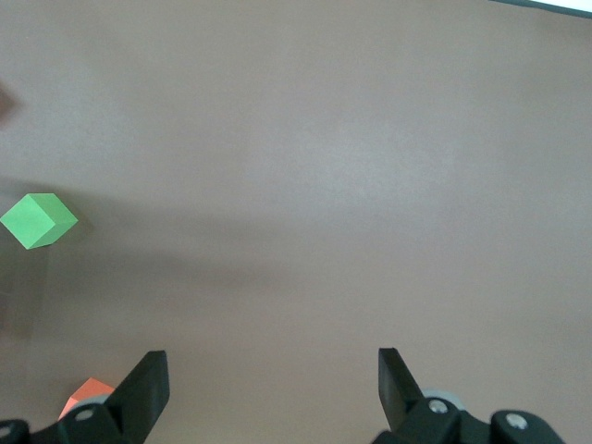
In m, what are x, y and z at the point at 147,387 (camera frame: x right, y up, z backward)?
(-0.054, -0.059, -0.128)

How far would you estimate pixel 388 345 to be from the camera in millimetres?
626

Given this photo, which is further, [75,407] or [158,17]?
[158,17]

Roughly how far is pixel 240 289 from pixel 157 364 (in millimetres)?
483

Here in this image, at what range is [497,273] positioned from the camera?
61.3 centimetres

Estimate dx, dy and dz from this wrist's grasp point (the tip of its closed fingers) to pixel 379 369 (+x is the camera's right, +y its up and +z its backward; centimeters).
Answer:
(4.4, -0.1, 1.7)

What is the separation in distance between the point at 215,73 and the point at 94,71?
0.20m

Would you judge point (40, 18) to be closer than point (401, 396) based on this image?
No

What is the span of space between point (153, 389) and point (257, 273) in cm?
47.9

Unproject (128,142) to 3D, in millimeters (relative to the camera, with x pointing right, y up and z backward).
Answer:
(-280, 133, -587)

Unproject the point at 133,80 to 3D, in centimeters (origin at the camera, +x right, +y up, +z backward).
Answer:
(-26.7, 23.3, -57.6)

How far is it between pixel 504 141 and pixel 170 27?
575 mm

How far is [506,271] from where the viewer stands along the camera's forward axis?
2.009 ft

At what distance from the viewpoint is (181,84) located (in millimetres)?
577

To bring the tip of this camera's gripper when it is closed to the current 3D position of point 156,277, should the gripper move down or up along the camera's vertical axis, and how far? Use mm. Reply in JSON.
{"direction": "down", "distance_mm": 32}

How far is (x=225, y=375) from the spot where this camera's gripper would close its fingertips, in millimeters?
525

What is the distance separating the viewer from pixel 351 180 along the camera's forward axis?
1.953ft

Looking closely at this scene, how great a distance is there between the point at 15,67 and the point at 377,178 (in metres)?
0.61

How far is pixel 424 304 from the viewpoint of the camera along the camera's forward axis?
618mm

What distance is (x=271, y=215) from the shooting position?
1.971 ft

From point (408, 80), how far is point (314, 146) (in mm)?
187

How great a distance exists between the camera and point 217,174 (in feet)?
1.95

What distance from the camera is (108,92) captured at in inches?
22.76

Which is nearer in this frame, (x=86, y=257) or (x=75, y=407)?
(x=75, y=407)

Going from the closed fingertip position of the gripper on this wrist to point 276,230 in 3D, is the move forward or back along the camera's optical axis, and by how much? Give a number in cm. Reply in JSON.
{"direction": "forward", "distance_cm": 44.0}
